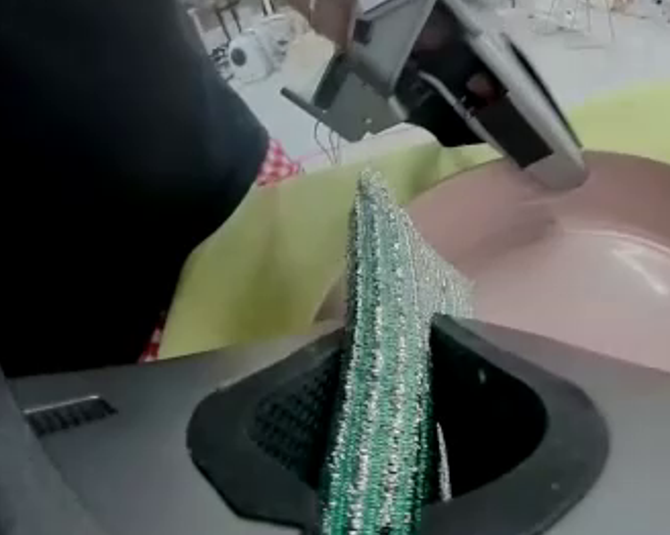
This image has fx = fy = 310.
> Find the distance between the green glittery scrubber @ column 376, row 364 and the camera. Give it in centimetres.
Its depth is about 8.4 cm.
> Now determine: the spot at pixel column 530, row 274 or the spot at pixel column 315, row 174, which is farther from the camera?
The spot at pixel column 315, row 174, by depth.
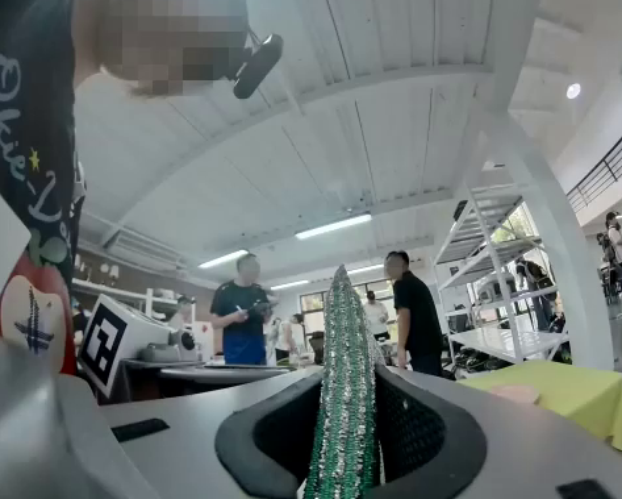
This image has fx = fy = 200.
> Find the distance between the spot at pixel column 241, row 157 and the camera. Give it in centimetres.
Its depth is about 222.9 cm.
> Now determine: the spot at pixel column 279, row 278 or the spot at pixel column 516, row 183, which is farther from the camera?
The spot at pixel column 279, row 278, by depth.
